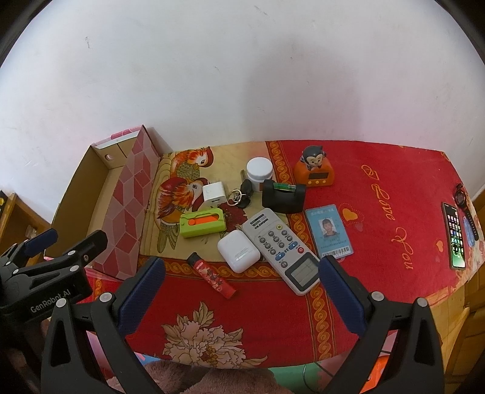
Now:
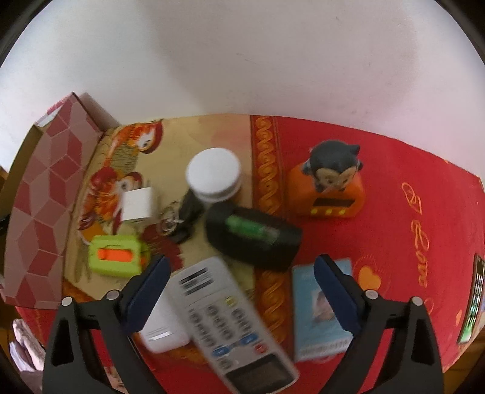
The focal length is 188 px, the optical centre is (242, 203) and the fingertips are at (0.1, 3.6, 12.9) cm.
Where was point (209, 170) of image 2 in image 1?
[258, 167]
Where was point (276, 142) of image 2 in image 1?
[283, 154]
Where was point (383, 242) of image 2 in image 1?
[353, 196]
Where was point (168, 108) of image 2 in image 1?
[214, 140]
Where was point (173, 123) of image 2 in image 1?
[219, 149]
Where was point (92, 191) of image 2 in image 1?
[166, 193]
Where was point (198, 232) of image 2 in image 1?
[252, 201]
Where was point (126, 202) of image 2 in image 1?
[206, 191]
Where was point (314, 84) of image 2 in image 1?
[300, 119]
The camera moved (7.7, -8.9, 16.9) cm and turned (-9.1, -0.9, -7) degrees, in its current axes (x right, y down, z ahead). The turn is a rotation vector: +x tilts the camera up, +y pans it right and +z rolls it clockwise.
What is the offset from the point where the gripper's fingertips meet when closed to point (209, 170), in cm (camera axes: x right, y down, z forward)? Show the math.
Same point in image 1: (258, 167)
Lens distortion: small
Corrected for the turn = (258, 167) rotated by (9.1, 0.9, 7) degrees = (268, 137)
Parallax in x = 268 - 209 = 59 px
Pixels from centre = 268 - 242 = 26 px
Depth = (focal length * move right - pixels from centre * move ahead) / parallax = (188 * 7.7 - 26 * 16.9) / 59 = (1447.6 - 439.4) / 59 = 1008.2 / 59 = 17.1 cm
Right of the camera = (x - centre x) * depth / focal length = (209 - 242) * 17.1 / 188 = -3.0 cm
Down from the camera = (y - centre y) * depth / focal length = (170 - 203) * 17.1 / 188 = -3.0 cm
Offset = (right, down, depth) - fingertips = (-3.0, -3.0, 17.1) - (0.1, 3.6, 12.9) = (-3.1, -6.6, 4.2) cm
Would the fingertips close on that exact spot? no
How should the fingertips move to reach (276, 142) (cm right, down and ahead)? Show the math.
Same point in image 1: (283, 154)
Lens distortion: too large to triangulate
Depth by eye ~ 23.6 cm
Right of the camera ~ 4.5 cm
Down from the camera ~ -8.0 cm
Offset = (right, down, depth) - fingertips = (4.5, -8.0, 23.6) - (0.1, 3.6, 12.9) = (4.4, -11.6, 10.7) cm
Would the fingertips close on that exact spot? no
